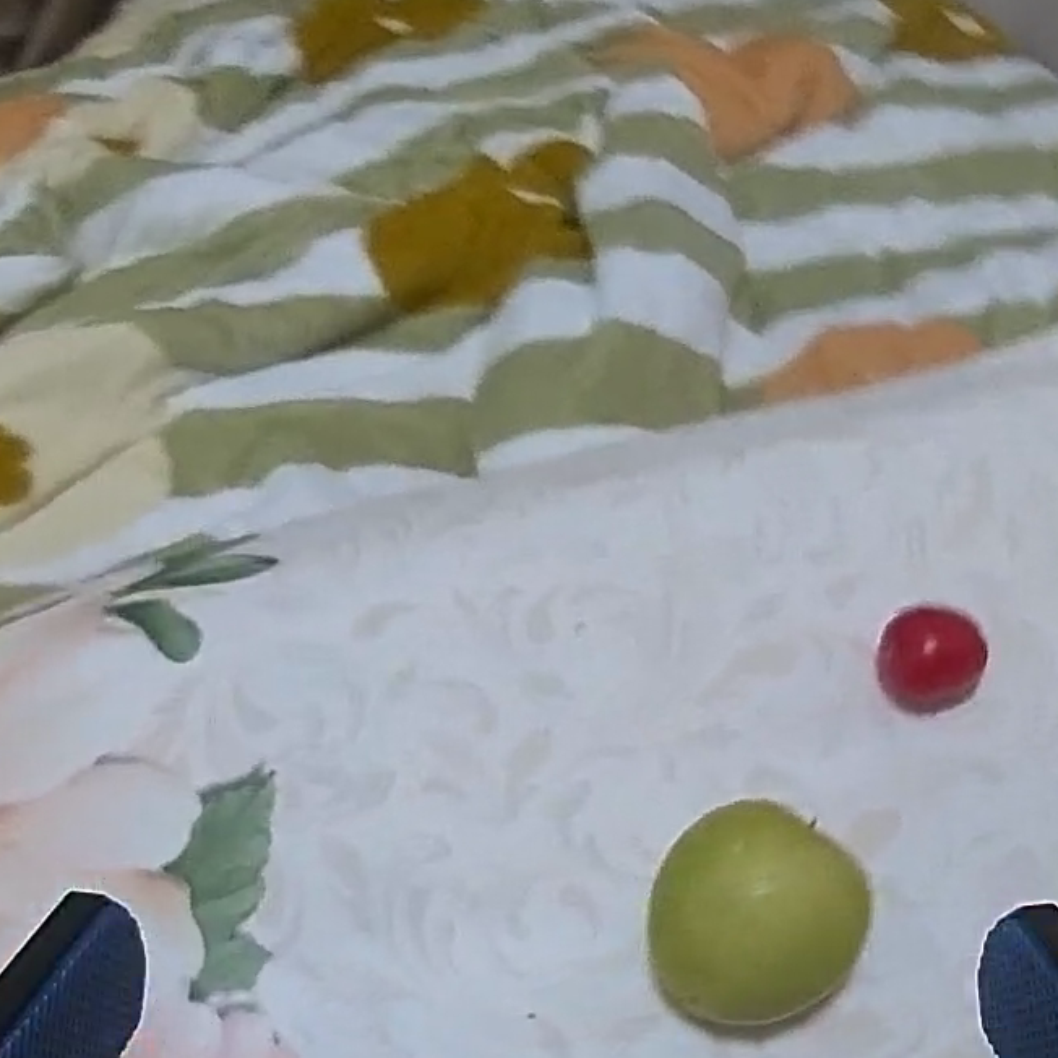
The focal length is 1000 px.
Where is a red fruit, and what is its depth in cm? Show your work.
Position in the image: (928, 656)
Edge pixels: (932, 607), (932, 711)
Size in the image = 711 - 607 = 104 px
Real size: about 3.1 cm
Distance from the camera = focal length * real size / size in the image = 1000 * 3.1 / 104 = 29.8 cm
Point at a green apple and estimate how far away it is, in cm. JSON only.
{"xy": [756, 912], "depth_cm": 21.7}
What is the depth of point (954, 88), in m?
0.862
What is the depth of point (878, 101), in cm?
84.2
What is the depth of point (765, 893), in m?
0.218
